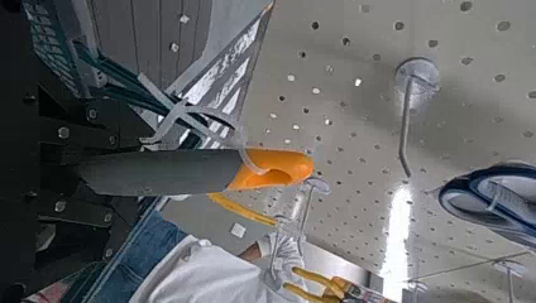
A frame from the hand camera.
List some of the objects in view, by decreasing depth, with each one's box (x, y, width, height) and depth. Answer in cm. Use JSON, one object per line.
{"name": "metal pegboard hook", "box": [300, 177, 31, 55], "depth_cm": 38.6}
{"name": "metal pegboard hook", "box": [493, 260, 34, 43], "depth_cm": 36.8}
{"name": "metal pegboard hook", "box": [394, 58, 46, 120], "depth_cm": 22.8}

